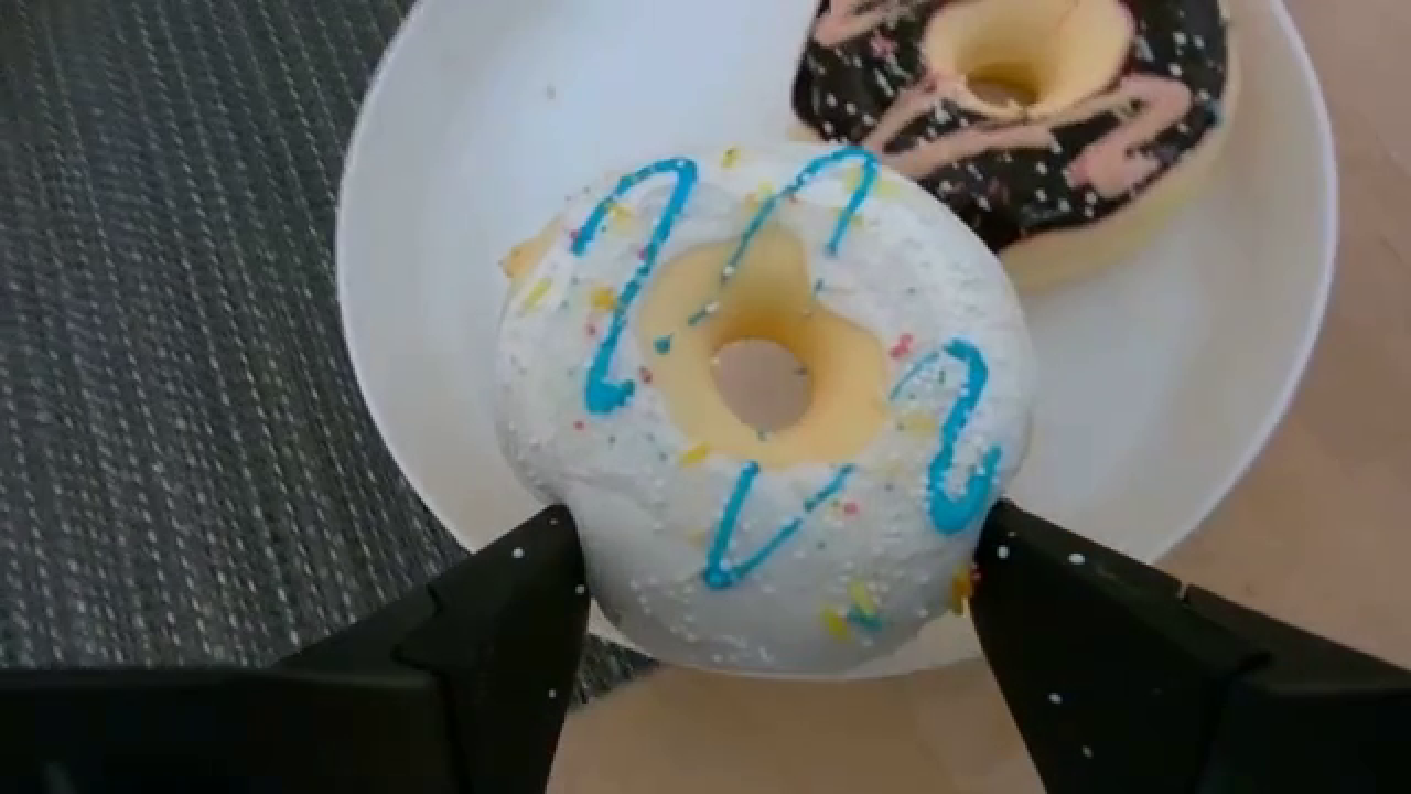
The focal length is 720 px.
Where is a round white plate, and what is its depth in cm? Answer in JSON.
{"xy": [536, 91], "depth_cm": 16.7}
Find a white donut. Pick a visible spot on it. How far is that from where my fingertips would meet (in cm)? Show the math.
Where the fingertips would meet: at (781, 525), depth ≈ 10.9 cm
White donut: at (781, 543), depth ≈ 8.2 cm
Ahead = object depth - fingertip depth = 8.2 - 10.9 = -2.7 cm
Right of the fingertips ≈ -0.3 cm
Down from the fingertips ≈ -0.3 cm
Total distance = √(ahead² + right² + down²) = √((-2.7)² + (-0.3)² + (-0.3)²) = 2.7 cm
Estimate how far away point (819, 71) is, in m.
0.134
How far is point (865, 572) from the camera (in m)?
0.081
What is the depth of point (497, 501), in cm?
14.4
